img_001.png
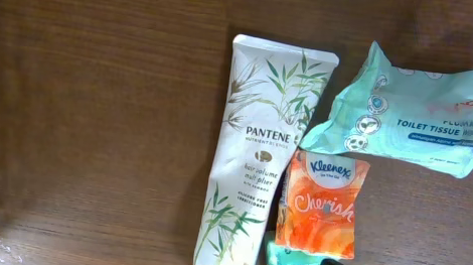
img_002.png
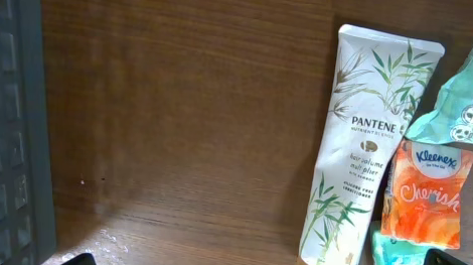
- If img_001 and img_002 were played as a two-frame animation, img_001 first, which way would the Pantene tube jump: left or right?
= right
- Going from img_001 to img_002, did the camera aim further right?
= no
